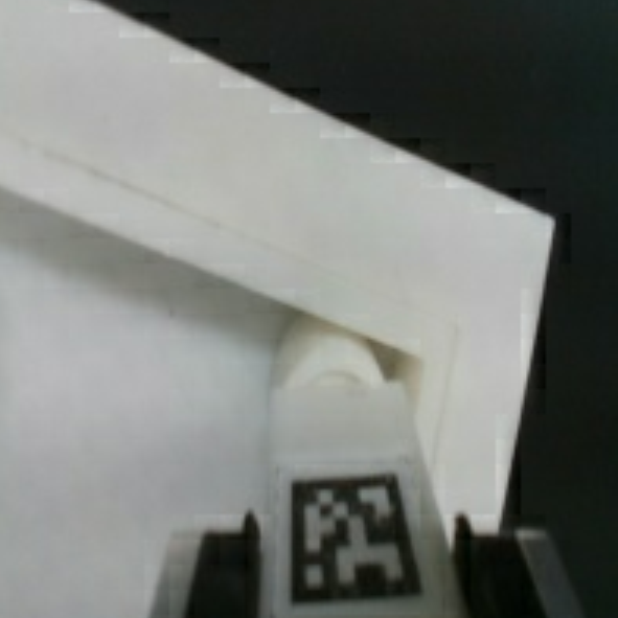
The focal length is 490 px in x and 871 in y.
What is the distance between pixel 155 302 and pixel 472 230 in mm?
89

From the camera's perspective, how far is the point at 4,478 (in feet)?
0.492

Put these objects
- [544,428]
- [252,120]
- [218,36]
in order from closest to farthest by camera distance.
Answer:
1. [252,120]
2. [218,36]
3. [544,428]

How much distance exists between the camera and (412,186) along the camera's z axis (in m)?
0.120

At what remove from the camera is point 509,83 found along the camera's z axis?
0.480 feet

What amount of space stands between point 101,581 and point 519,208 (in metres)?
0.137

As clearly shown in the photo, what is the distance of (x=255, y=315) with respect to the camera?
14.8 cm

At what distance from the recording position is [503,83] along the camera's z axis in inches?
5.75

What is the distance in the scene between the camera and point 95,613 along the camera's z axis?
0.158m

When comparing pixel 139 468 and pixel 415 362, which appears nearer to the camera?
pixel 415 362

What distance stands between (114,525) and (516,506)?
0.129 m

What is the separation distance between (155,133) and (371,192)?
0.167 ft

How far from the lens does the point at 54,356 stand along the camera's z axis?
0.146m

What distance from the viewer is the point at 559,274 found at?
6.09 inches

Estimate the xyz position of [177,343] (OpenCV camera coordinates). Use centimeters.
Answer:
(-3.9, 0.6, 14.8)

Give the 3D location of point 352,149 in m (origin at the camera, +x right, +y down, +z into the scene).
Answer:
(0.011, -0.022, 0.118)

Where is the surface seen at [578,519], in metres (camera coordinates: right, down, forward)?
(0.092, 0.040, 0.166)

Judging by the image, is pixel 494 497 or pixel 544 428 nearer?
pixel 494 497

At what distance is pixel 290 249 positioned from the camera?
12.0cm

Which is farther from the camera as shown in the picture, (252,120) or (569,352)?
(569,352)

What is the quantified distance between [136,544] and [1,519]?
39 mm

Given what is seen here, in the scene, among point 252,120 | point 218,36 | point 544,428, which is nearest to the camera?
point 252,120

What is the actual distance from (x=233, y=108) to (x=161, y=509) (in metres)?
0.078
